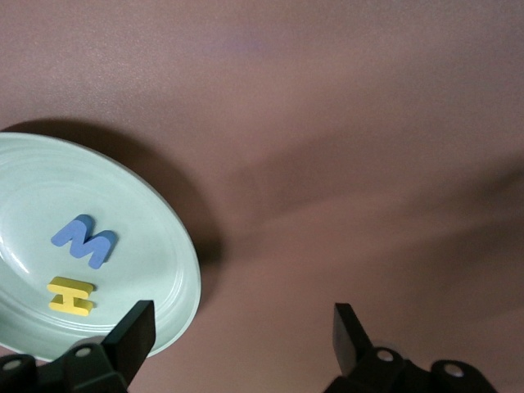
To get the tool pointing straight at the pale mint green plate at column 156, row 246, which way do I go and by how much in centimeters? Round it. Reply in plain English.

7 cm left and 2 cm up, roughly.

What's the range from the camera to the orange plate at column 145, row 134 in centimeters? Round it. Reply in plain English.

This image doesn't seem to have an orange plate in it.

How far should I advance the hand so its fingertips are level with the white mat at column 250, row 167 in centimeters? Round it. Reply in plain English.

I don't see a white mat.

